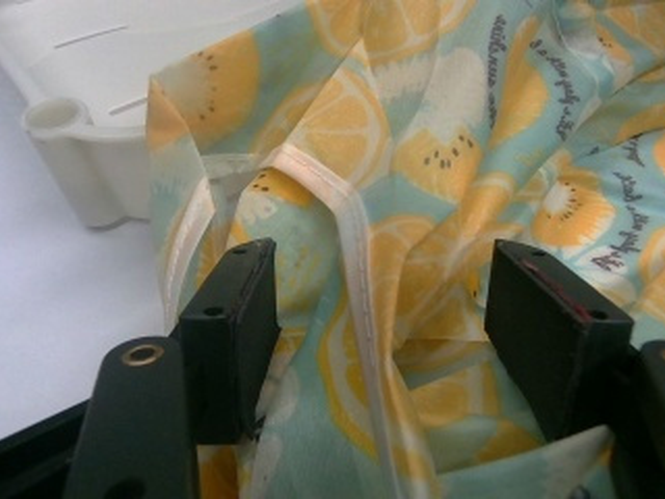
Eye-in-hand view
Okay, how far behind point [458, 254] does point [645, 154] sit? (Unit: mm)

about 75 mm

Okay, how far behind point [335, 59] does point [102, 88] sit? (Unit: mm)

about 77 mm

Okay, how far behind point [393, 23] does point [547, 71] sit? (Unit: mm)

about 35 mm

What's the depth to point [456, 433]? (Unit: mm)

about 87 mm

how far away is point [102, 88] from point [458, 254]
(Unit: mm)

about 170 mm

